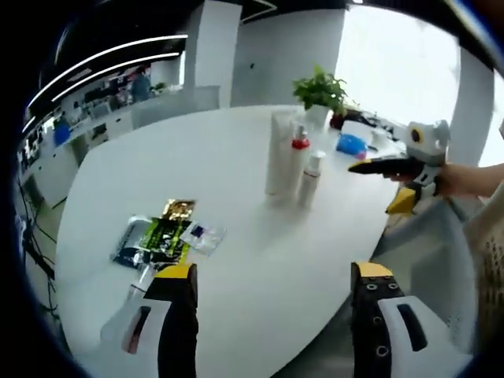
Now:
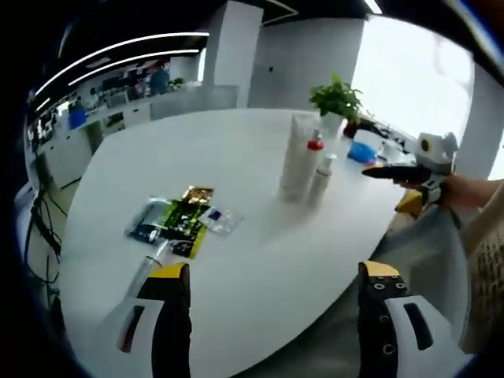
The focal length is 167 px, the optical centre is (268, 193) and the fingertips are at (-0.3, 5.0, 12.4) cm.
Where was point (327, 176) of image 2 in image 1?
[315, 178]
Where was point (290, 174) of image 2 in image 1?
[275, 179]
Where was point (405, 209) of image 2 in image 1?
[397, 211]
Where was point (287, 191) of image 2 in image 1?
[274, 198]
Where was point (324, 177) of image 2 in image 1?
[312, 179]
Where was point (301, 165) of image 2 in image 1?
[286, 168]
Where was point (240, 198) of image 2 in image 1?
[224, 209]
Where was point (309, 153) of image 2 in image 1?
[295, 153]
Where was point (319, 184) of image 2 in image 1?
[308, 188]
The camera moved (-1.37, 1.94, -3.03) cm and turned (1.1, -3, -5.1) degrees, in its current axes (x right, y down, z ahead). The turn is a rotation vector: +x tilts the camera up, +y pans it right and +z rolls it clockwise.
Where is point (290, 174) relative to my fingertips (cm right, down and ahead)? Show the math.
In image 1: (275, 179)
Lens distortion: small
With the camera's turn undone = (275, 179) rotated by (-1.1, 3, 5.1) degrees = (285, 183)
Disparity in y = 183 - 174 = 9 px, too small to triangulate
Depth by eye: about 32.7 cm
Right of the camera = (x - centre x) * depth / focal length = (290 - 268) * 32.7 / 167 = 4.3 cm
Down from the camera = (y - centre y) * depth / focal length = (174 - 193) * 32.7 / 167 = -3.7 cm
Offset = (right, down, depth) - fingertips = (4.3, -3.7, 32.7) - (-0.3, 5.0, 12.4) = (4.6, -8.7, 20.3) cm
Between the fingers? no
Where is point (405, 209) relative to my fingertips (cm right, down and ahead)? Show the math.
In image 1: (397, 211)
Lens distortion: too large to triangulate
Depth by eye: about 17.5 cm
Right of the camera: about 19.2 cm
Down from the camera: about 2.2 cm
Offset = (right, down, depth) - fingertips = (19.2, 2.2, 17.5) - (-0.3, 5.0, 12.4) = (19.5, -2.8, 5.1) cm
Between the fingers? no
